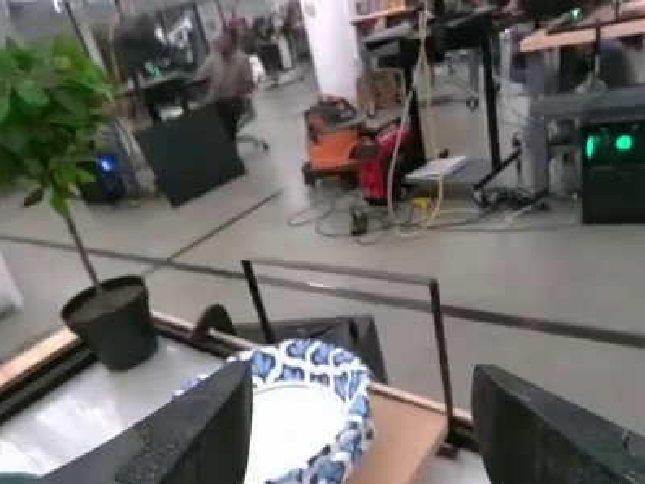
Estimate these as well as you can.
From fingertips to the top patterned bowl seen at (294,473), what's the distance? 26.1 centimetres
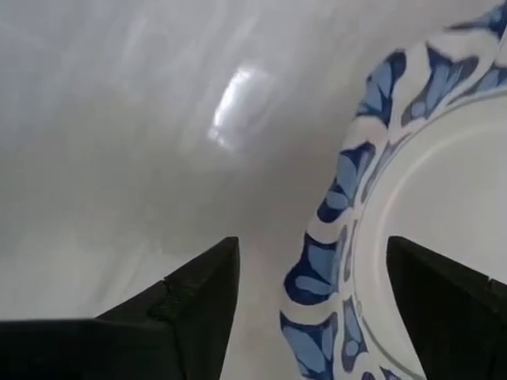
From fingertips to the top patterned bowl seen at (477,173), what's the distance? 8.3 centimetres
